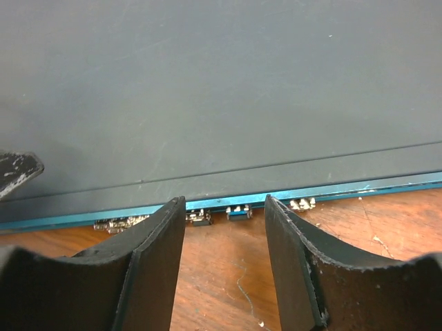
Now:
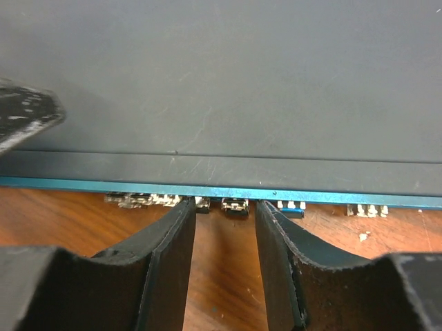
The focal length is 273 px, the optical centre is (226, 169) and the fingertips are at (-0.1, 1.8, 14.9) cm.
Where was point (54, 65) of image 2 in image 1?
[46, 130]
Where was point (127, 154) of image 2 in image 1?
[105, 188]
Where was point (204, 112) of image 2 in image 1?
[160, 146]
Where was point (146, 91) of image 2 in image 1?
[115, 138]
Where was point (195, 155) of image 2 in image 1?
[156, 181]
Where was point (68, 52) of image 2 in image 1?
[55, 118]
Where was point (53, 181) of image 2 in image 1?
[51, 219]
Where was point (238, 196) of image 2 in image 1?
[192, 208]
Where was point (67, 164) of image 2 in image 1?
[61, 204]
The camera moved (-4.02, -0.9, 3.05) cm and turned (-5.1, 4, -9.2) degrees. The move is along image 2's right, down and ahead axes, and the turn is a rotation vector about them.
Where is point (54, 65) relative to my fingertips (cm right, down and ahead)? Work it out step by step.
In image 1: (46, 130)
Lens distortion: small
Without the rotation = (46, 130) rotated by (5.1, -4, 9.2) degrees = (24, 70)
Parallax in x = 24 - 54 = -30 px
Pixels from centre = 24 - 226 = -202 px
Depth = (focal length · move right - pixels from centre · move ahead) / parallax = (273 · (-4.02) - (-202) · 3.05) / (-30) = (-1097.46 - (-616.1)) / (-30) = -481.36 / (-30) = 16.0 cm
Right of the camera ≈ -10.2 cm
Down from the camera ≈ -6.2 cm
From the fingertips = (right, down, depth) - fingertips = (-10.2, -6.2, 16.0) - (-0.1, 1.8, 14.9) = (-10.1, -8.0, 1.1) cm
Between the fingers? no
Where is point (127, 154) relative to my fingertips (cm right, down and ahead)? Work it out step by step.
In image 1: (105, 188)
Lens distortion: small
Without the rotation = (105, 188) rotated by (5.1, -4, 9.2) degrees = (82, 142)
Parallax in x = 82 - 127 = -45 px
Pixels from centre = 82 - 226 = -144 px
Depth = (focal length · move right - pixels from centre · move ahead) / parallax = (273 · (-4.02) - (-144) · 3.05) / (-45) = (-1097.46 - (-439.2)) / (-45) = -658.26 / (-45) = 14.6 cm
Right of the camera = (x - centre x) · depth / focal length = (127 - 226) · 14.6 / 273 = -5.3 cm
Down from the camera = (y - centre y) · depth / focal length = (154 - 169) · 14.6 / 273 = -0.8 cm
From the fingertips = (right, down, depth) - fingertips = (-5.3, -0.8, 14.6) - (-0.1, 1.8, 14.9) = (-5.2, -2.6, -0.3) cm
Between the fingers? no
